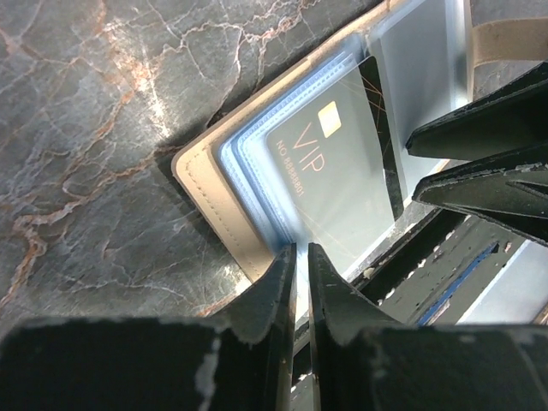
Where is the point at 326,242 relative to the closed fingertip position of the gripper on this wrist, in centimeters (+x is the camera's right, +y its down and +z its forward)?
(1.2, -0.3, 1.1)

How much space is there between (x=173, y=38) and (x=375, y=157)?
0.094m

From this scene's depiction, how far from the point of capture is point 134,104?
0.103 meters

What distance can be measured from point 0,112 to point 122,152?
0.027m

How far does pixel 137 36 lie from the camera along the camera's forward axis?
97mm

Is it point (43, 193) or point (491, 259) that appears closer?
point (43, 193)

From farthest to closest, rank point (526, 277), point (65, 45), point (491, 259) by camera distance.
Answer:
point (526, 277)
point (491, 259)
point (65, 45)

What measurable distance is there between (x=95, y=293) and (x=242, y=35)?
0.089m

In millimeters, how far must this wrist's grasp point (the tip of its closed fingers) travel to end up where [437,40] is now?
112

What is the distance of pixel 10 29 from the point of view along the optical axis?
3.28 inches

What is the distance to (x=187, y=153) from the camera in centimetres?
11.1

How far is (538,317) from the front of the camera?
55.3 cm

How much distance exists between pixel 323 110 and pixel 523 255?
1.216 feet

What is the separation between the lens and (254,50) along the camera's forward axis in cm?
11.7

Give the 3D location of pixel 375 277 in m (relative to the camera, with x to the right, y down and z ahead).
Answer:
(0.065, 0.046, 0.233)

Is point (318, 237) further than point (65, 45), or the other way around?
point (318, 237)

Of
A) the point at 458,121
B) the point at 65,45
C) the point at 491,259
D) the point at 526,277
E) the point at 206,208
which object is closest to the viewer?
the point at 65,45

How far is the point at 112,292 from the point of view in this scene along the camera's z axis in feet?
0.388

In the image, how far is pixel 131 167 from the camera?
108 mm

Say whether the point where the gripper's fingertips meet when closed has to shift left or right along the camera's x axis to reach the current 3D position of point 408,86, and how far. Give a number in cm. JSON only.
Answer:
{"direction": "right", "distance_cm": 4.7}

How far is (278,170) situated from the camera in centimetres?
12.9

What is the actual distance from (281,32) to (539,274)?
515 millimetres

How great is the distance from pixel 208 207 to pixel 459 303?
0.268m

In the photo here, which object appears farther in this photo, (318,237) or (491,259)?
(491,259)

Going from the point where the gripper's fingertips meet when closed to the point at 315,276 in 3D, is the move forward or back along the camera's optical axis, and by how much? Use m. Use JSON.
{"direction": "back", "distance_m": 0.045}

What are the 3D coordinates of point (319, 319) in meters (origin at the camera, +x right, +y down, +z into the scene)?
(0.010, 0.024, 0.077)

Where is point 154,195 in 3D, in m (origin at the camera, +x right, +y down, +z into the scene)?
(-0.036, -0.003, 0.115)
